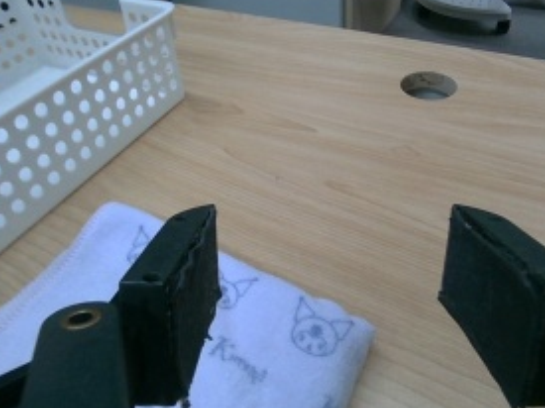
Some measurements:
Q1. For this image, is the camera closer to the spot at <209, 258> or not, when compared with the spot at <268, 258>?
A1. Yes.

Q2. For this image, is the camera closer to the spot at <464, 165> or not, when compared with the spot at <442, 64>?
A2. Yes.

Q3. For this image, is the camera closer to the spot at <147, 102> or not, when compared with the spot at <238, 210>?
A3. No.

